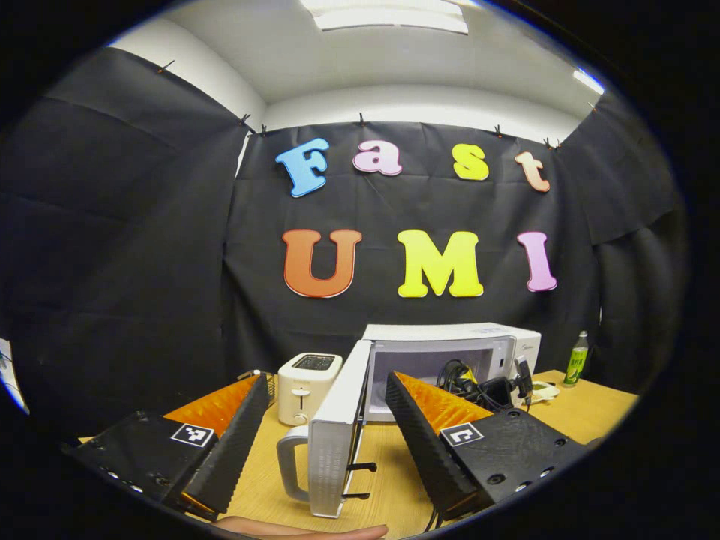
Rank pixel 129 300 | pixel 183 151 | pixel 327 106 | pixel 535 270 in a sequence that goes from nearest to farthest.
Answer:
pixel 129 300 → pixel 183 151 → pixel 535 270 → pixel 327 106

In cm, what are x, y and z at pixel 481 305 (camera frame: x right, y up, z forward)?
(45.6, -14.6, 80.2)

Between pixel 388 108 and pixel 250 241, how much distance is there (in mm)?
1494

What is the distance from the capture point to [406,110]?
1.233 m

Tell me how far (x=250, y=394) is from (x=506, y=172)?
49.73 inches

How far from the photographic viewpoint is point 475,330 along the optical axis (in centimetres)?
51.2

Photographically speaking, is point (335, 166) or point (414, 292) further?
point (335, 166)

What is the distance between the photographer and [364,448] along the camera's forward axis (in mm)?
327

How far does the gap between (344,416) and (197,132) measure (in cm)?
109.1

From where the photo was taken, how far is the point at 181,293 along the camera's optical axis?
0.628 metres

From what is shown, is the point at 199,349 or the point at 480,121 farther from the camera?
the point at 480,121

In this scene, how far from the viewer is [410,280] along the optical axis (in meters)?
0.850

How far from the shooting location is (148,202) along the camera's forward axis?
1.658ft

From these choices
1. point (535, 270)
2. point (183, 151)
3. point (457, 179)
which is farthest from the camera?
point (457, 179)

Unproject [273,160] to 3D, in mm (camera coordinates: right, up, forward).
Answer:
(-389, 583, 959)

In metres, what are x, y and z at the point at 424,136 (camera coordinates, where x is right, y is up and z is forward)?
(0.335, 0.733, 0.969)

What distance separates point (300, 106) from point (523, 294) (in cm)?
206.6

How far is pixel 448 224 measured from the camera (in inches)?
34.99

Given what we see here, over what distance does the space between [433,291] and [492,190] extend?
59.3cm

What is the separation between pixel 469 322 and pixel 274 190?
97.8cm

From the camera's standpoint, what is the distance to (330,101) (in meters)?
1.463

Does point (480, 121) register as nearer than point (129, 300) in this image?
No

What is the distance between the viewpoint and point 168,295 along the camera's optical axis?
0.581 metres
